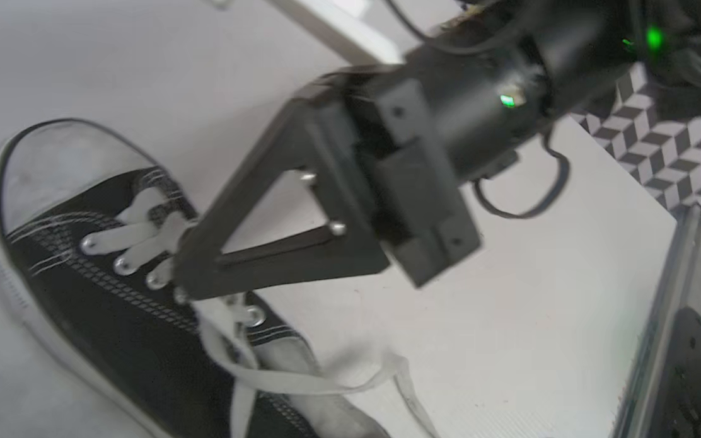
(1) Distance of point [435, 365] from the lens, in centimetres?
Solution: 29.3
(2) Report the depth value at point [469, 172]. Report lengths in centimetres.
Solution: 16.1
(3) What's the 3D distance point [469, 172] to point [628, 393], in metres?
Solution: 0.299
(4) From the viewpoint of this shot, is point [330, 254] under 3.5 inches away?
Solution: No
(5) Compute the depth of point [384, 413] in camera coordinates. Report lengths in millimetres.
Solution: 265
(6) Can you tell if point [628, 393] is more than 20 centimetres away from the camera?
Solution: Yes
